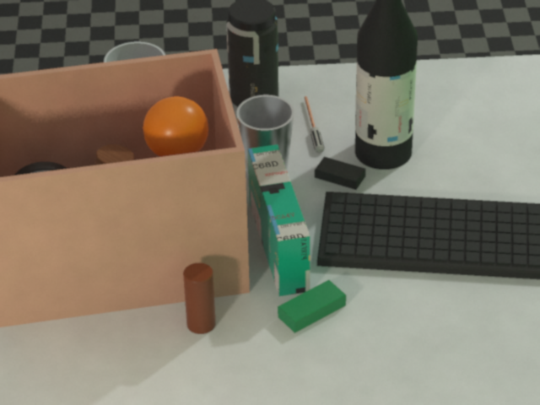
Is it more than 3 m from the camera to the block at [311, 305]?
[A] No [B] Yes
=> [A]
how far is it the screwdriver at [315, 132] to the cylinder at [199, 298]
[A] 0.39 m [B] 0.26 m
=> [A]
Give the depth of the cup at [266, 124] relative to the camera.
[A] 0.27 m [B] 0.54 m [C] 1.09 m [D] 2.18 m
=> [D]
How far is the screwdriver at [315, 132] from where the picture was taken?
[A] 1.13 m [B] 2.25 m
=> [B]
Relative to the camera, is point [326, 172] nearer than point [451, 39]?
[A] Yes [B] No
=> [A]
Guess how far point [407, 189] is from the lens.
[A] 2.17 m [B] 3.62 m [C] 0.78 m [D] 1.30 m
=> [A]
Would you say point [220, 46] is behind point [279, 194], depth-wise, from the camera's view?
[A] No [B] Yes
=> [B]
